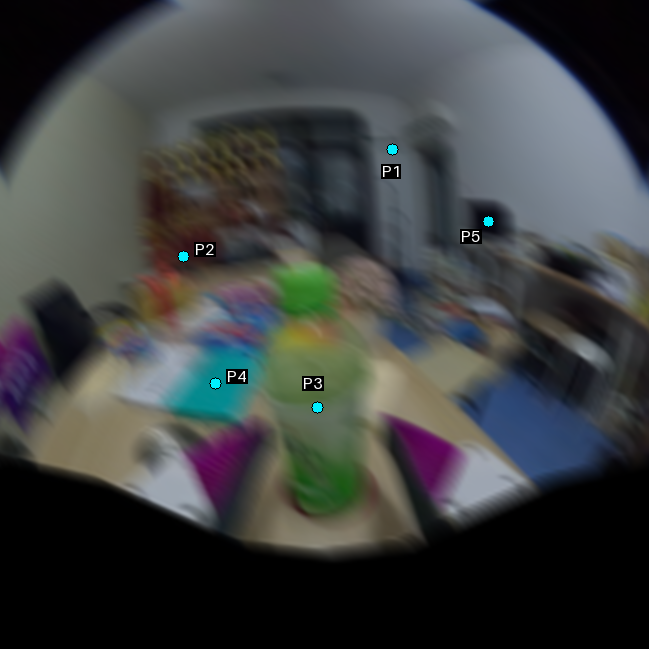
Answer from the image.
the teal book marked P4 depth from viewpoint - 0.37 m
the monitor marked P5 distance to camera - 1.82 m
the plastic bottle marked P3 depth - 0.12 m
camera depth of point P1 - 2.90 m
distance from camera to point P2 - 2.67 m
